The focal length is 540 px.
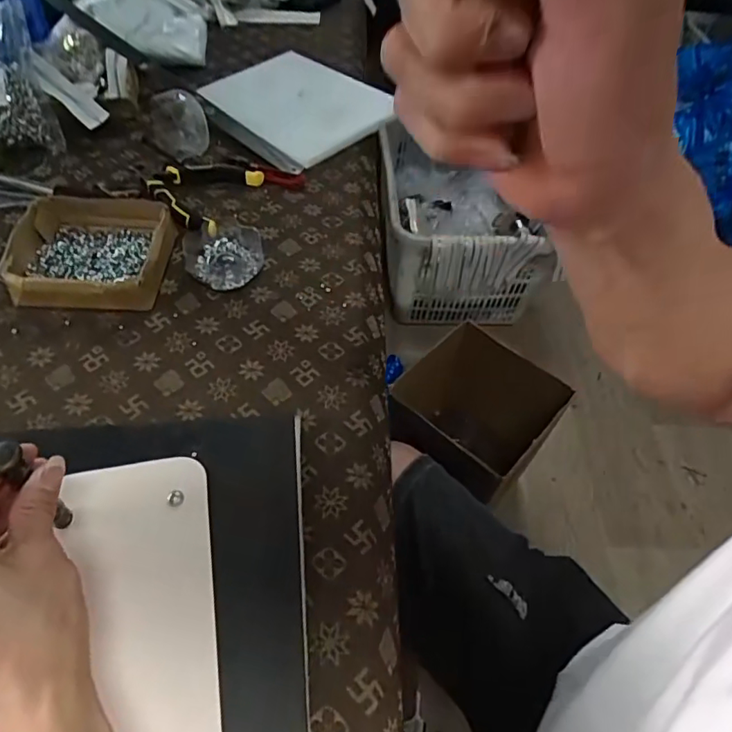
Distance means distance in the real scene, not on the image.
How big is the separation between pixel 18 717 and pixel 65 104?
0.659 metres

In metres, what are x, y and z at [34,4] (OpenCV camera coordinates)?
(-0.453, -0.494, 0.698)

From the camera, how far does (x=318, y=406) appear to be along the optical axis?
447 millimetres

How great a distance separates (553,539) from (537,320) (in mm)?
595

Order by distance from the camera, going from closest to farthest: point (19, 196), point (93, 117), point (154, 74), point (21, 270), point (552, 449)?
1. point (21, 270)
2. point (19, 196)
3. point (93, 117)
4. point (154, 74)
5. point (552, 449)

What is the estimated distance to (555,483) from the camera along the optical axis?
1.278 meters

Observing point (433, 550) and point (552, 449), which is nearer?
point (433, 550)

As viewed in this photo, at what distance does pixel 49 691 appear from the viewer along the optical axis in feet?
0.788

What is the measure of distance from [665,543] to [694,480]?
6.25 inches

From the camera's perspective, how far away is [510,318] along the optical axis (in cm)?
151.1

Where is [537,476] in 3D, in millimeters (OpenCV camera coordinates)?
(397, 256, 1283)

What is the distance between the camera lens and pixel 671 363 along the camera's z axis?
12.27 inches

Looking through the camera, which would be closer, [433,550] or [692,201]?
[692,201]

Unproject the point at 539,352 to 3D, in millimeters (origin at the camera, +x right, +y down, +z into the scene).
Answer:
(516, -40, 1643)

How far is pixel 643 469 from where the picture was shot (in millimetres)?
1263

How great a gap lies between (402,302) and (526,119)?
1273 millimetres

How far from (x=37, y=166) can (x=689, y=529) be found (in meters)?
1.373

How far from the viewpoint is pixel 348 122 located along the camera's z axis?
2.417ft

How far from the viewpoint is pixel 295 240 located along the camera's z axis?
1.857ft

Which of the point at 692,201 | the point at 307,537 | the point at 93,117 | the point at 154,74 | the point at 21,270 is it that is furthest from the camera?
the point at 154,74

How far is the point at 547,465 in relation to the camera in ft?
4.225

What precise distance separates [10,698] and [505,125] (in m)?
0.315

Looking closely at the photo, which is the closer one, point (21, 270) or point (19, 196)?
point (21, 270)
